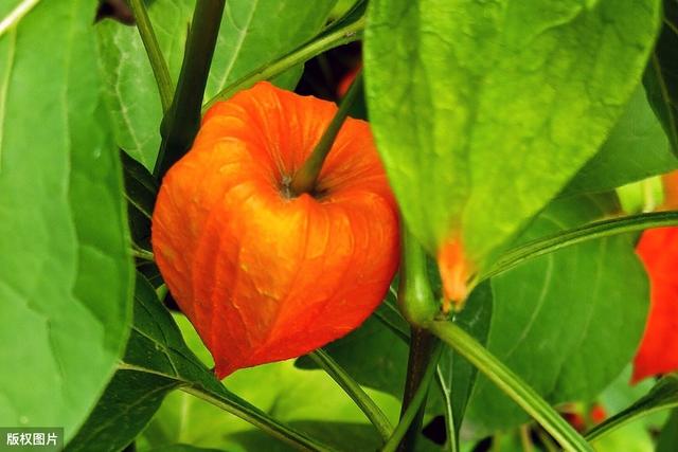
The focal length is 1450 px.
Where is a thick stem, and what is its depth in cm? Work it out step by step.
Position in the image: (324, 144)
Opposite edges: (296, 195), (361, 71)
Apparent span = √((361 - 296)² + (195 - 71)²) = 140 px
Physical span ≈ 2.5 cm
Distance = focal length × physical span / apparent span = 1450 × 2.5 / 140 = 25.9 cm
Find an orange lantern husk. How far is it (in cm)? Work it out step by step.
Position in the image: (274, 233)
Opposite edges: (266, 362), (283, 91)
Apparent span = √((283 - 266)² + (362 - 91)²) = 272 px
Physical span ≈ 4.7 cm
Distance = focal length × physical span / apparent span = 1450 × 4.7 / 272 = 25.1 cm
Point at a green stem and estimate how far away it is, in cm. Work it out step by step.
Position in the image: (292, 58)
Opposite edges: (203, 107), (362, 24)
Apparent span = √((362 - 203)² + (107 - 24)²) = 179 px
Physical span ≈ 3.7 cm
Distance = focal length × physical span / apparent span = 1450 × 3.7 / 179 = 30.0 cm
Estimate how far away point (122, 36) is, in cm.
35.9
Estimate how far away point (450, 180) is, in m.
0.22
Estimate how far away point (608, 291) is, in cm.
42.3
